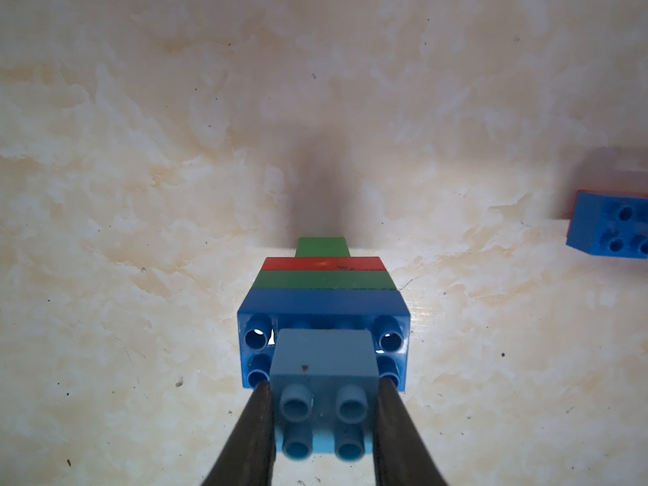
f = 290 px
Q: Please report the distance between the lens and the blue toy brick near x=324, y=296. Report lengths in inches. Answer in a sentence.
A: The blue toy brick near x=324, y=296 appears at a camera distance of 5 in.
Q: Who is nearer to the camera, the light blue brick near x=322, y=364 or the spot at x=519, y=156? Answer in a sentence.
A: Of the spot at x=519, y=156 and the light blue brick near x=322, y=364, the one nearer the lens is the light blue brick near x=322, y=364.
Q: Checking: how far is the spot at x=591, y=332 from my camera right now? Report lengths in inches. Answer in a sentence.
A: Along the camera's viewing axis, the spot at x=591, y=332 is 9 in out.
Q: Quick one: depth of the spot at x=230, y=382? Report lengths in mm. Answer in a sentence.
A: The range from the camera to the spot at x=230, y=382 is 227 mm.
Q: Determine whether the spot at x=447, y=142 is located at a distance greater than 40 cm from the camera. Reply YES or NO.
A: NO
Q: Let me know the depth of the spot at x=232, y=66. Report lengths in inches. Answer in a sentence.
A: The spot at x=232, y=66 sits 7 in from the camera.
